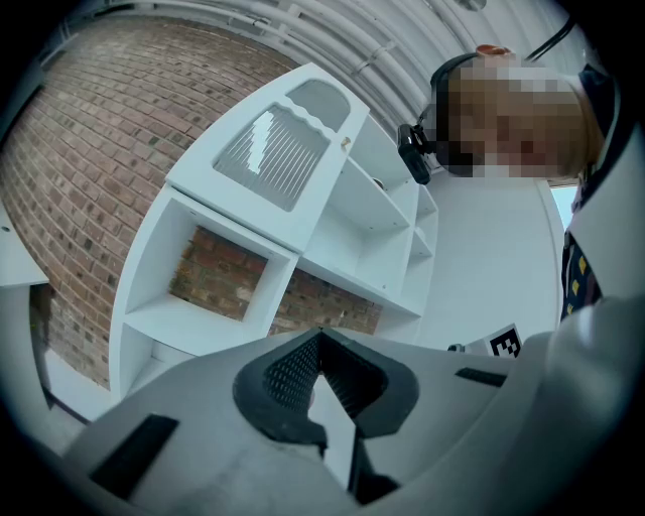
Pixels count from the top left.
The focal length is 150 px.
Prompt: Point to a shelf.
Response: (302, 181)

